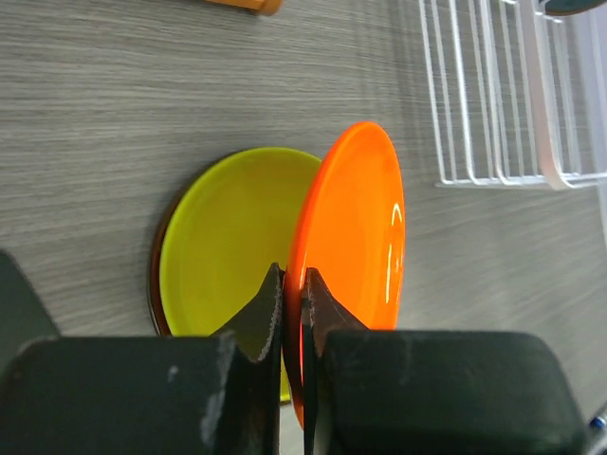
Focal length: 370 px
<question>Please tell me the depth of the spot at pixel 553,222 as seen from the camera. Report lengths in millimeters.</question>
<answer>459 millimeters</answer>
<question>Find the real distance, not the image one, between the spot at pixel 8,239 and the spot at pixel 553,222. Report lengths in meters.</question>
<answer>0.533 meters</answer>
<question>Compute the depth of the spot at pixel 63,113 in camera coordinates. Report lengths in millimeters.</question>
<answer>190 millimeters</answer>
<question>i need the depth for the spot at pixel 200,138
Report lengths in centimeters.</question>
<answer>22.8 centimeters</answer>
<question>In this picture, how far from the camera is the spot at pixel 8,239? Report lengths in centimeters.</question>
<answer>17.4 centimeters</answer>
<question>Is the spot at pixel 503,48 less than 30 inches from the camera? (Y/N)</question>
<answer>Y</answer>
